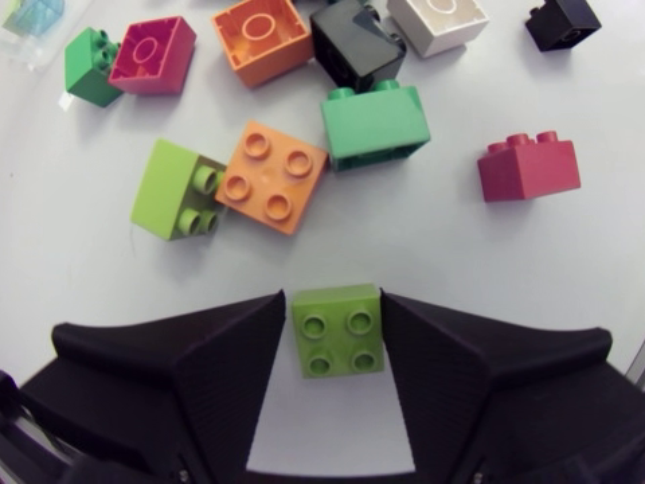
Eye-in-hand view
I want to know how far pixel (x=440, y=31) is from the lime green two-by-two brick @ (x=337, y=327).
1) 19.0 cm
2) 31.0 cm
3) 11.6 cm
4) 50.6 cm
3
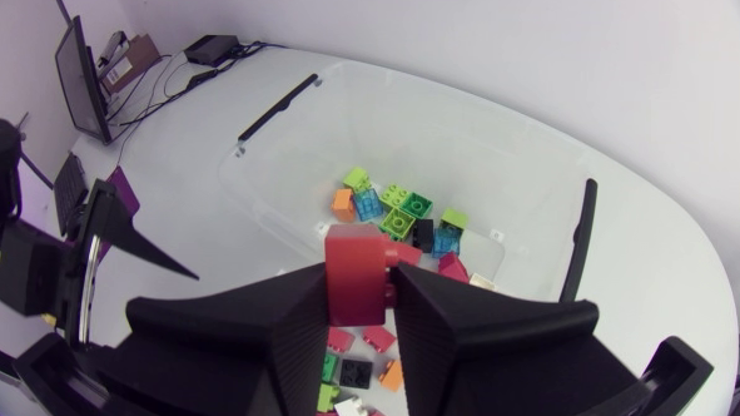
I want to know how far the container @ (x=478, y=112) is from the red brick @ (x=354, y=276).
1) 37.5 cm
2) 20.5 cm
2
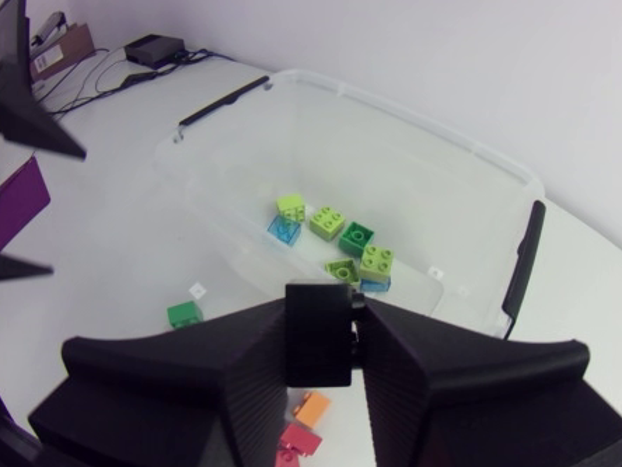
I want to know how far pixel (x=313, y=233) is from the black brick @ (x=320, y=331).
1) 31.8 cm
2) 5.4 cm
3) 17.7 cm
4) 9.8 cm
1
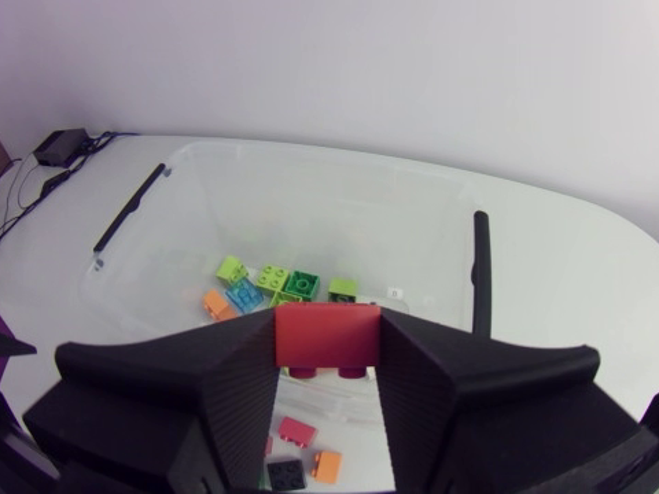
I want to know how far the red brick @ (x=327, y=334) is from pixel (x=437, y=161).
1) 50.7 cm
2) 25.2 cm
1
